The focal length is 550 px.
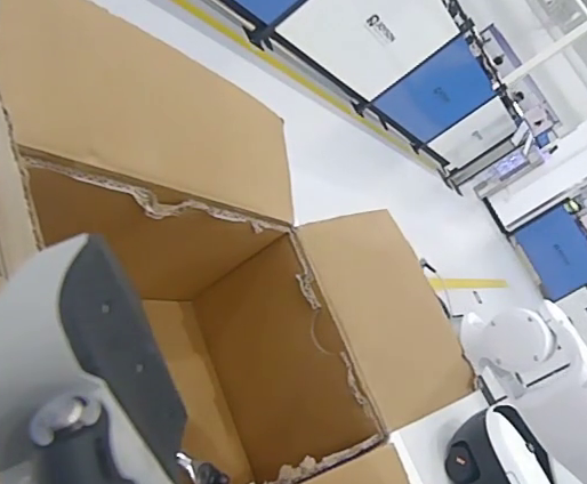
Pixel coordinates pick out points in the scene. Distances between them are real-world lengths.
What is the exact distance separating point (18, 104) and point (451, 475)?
2319mm

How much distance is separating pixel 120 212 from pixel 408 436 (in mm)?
2028

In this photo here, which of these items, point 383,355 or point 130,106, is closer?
point 130,106

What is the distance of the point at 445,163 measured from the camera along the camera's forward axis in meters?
6.253

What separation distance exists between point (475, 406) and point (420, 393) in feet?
8.841

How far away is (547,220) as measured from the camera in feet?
23.609

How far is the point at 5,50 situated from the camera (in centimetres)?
34.0

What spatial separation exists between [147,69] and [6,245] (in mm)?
195

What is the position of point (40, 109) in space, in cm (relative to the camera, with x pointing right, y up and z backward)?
(-15.2, 8.0, -35.4)

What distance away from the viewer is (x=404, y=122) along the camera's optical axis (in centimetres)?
496.2

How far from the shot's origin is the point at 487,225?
662.6 cm

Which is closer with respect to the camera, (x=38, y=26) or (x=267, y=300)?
(x=38, y=26)

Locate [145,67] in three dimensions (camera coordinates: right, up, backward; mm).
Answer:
(-112, 133, -437)

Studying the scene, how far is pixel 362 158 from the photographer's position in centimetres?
393.8

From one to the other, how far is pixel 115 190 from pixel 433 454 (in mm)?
2185

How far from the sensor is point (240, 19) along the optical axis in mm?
3244

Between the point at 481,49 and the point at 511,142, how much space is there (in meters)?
2.048

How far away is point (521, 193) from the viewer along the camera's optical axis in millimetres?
7196

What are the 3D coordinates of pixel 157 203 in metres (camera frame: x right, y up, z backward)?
(-0.103, 0.029, -0.439)

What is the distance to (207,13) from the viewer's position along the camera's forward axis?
2988 mm
